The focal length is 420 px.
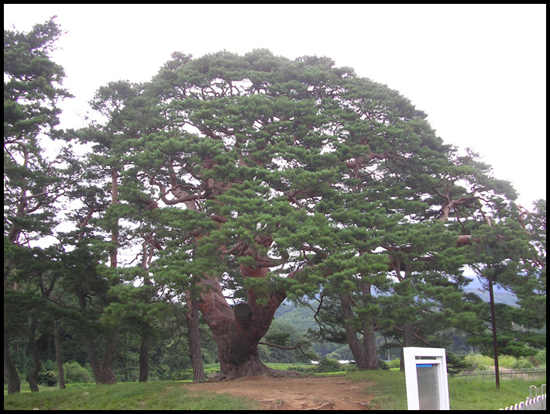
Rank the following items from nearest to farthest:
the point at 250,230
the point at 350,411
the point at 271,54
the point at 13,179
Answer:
the point at 350,411 → the point at 250,230 → the point at 13,179 → the point at 271,54

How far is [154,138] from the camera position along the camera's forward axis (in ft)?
38.5

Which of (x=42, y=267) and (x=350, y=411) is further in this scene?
(x=42, y=267)

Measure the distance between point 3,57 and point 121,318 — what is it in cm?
708

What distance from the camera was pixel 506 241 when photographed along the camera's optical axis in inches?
437

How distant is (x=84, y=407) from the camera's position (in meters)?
8.19

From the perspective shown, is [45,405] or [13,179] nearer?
[45,405]

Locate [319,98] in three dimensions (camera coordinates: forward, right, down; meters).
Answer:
(14.43, 1.53, -3.71)

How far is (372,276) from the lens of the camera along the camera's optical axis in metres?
8.97

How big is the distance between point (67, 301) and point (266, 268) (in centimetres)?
1274

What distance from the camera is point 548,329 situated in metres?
9.49

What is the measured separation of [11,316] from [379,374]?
9.27m

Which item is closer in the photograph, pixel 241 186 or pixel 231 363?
pixel 241 186

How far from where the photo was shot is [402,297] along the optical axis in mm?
9773

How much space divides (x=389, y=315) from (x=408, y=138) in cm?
549

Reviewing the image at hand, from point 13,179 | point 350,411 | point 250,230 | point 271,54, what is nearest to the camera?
point 350,411

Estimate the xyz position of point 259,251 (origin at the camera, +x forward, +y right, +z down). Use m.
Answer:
(9.60, -0.36, 1.02)

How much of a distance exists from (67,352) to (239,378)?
17.1 metres

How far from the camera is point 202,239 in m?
9.84

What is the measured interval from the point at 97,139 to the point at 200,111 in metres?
3.79

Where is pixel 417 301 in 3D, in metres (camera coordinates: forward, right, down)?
(10.53, 3.58, 2.38)

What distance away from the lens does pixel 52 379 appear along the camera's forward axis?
22.1 metres

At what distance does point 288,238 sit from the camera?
8953 mm
